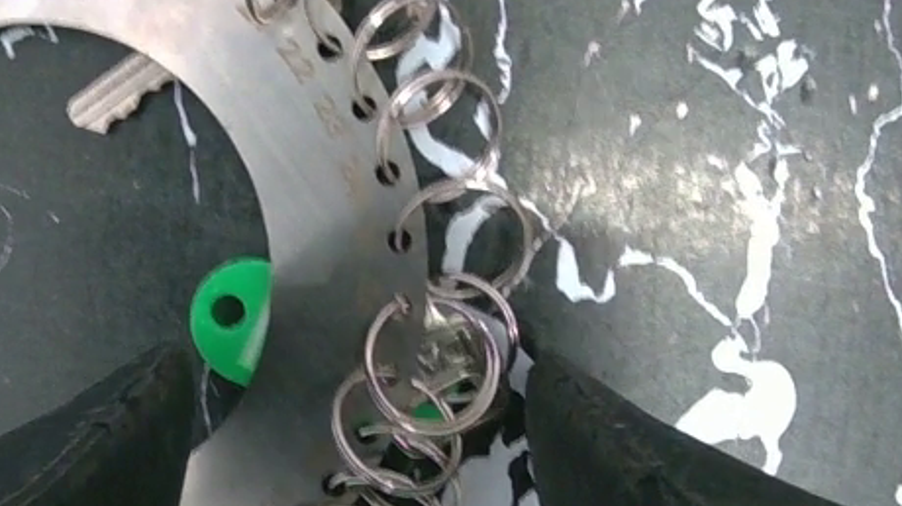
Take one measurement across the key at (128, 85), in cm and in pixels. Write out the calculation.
Physical size: about 1.9 cm
Edges: (75, 123), (159, 65)
Size in pixels = sqrt((159 - 75)^2 + (123 - 65)^2) = 102 px
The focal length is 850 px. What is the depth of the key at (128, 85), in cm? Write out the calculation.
Distance = focal length * physical size / size in pixels = 850 * 1.9 / 102 = 15.8 cm
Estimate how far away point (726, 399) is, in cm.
15.0
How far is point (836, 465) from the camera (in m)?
0.150
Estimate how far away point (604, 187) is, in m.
0.148
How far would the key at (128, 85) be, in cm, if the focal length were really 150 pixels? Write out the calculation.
Distance = focal length * physical size / size in pixels = 150 * 1.9 / 102 = 2.8 cm
